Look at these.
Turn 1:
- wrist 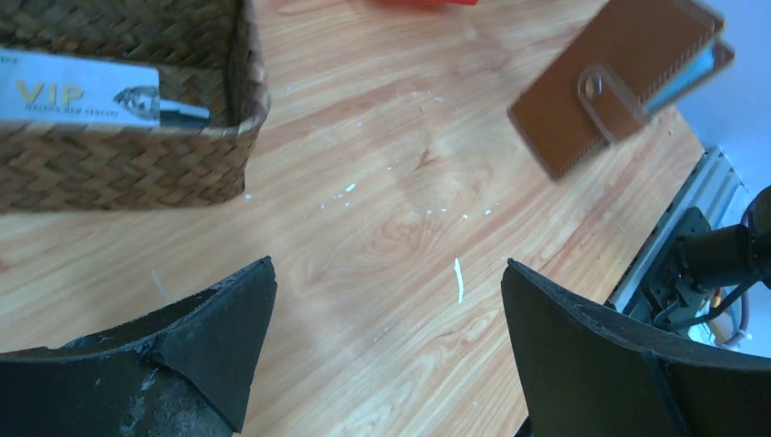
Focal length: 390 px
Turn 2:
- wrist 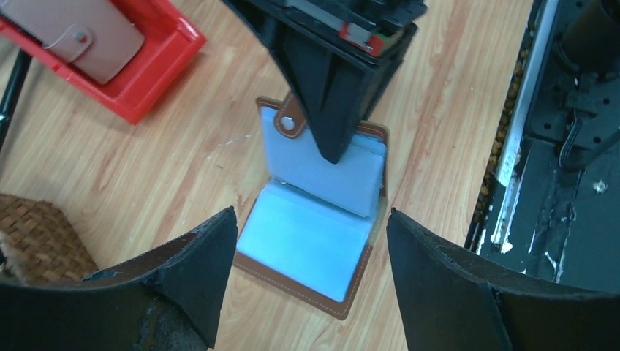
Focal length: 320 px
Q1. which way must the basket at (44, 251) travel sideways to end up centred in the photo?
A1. right

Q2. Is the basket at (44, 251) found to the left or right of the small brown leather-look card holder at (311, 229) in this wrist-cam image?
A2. left

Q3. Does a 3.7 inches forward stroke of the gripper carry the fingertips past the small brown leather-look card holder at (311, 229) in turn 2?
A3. yes

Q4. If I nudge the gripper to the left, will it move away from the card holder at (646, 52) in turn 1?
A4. yes

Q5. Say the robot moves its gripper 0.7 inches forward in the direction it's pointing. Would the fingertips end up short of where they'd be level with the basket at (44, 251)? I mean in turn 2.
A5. yes

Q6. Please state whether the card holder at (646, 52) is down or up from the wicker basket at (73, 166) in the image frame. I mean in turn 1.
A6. up

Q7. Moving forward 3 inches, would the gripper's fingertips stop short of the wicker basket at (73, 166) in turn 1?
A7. no

